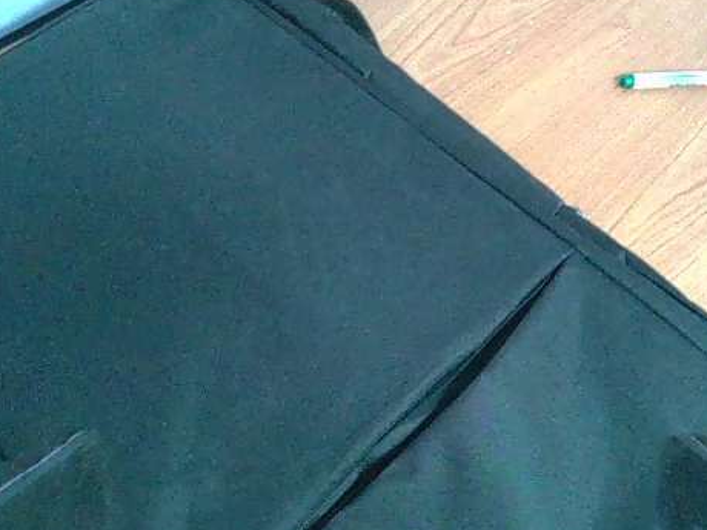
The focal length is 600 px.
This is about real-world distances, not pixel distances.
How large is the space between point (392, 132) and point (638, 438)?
181 mm

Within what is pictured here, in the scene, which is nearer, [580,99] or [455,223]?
[455,223]

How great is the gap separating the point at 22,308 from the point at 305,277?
0.126m

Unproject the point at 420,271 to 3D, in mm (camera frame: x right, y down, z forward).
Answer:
(30, 3, 266)

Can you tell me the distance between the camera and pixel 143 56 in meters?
0.312

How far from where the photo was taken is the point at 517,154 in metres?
0.425

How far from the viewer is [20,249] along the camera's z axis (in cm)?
27.6

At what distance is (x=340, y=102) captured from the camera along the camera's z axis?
0.309 meters

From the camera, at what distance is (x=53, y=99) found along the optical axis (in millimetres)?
300

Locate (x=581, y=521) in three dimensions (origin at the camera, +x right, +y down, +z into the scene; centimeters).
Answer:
(9.3, 10.4, 24.2)

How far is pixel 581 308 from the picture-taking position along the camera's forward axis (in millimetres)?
269

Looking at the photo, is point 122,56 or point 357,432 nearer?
point 357,432

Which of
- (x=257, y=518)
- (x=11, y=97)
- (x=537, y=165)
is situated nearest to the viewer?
(x=257, y=518)

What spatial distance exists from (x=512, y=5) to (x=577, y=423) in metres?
0.351

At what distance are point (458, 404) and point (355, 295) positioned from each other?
0.063 meters

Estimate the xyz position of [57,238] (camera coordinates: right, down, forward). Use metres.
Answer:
(-0.134, -0.012, 0.277)

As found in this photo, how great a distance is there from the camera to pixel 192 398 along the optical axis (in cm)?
25.3

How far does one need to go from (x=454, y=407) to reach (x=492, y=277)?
0.060 meters

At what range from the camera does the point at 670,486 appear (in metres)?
0.089

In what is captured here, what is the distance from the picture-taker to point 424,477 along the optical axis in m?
0.246

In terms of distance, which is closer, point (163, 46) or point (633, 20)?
point (163, 46)

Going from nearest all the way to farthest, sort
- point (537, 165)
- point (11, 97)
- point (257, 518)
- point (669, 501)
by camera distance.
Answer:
point (669, 501)
point (257, 518)
point (11, 97)
point (537, 165)

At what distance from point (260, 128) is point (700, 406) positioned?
0.240m
